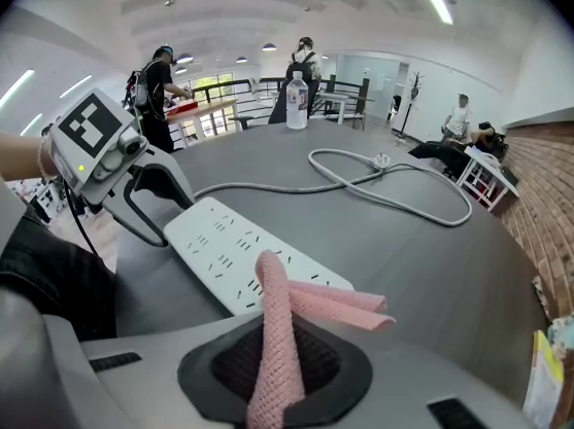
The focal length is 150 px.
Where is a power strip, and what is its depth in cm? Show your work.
Pixel: (217, 242)
Edge pixels: (228, 308), (273, 235)
Size in pixels = √((273 − 228)² + (308 − 235)²) = 86 px
Physical size ≈ 8.1 cm
Distance from the camera = focal length × physical size ÷ size in pixels = 150 × 8.1 ÷ 86 = 14.1 cm
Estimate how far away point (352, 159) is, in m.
0.342
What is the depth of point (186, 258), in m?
0.145
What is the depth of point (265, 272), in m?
0.110
